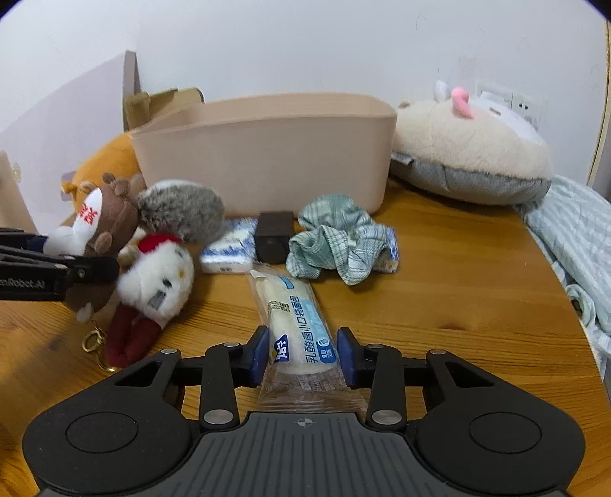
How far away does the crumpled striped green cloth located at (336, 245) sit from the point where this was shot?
0.206 metres.
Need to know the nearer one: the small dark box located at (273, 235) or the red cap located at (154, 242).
The red cap.
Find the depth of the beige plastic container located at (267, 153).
0.250 metres.
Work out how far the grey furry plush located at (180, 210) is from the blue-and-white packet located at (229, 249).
0.057 metres.
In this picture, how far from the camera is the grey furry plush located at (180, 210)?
0.218 metres.
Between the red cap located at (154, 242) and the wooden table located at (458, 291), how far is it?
0.258 metres.
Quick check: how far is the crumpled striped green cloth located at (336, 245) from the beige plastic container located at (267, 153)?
0.115 metres.
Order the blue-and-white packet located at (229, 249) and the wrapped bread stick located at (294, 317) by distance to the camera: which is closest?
The wrapped bread stick.
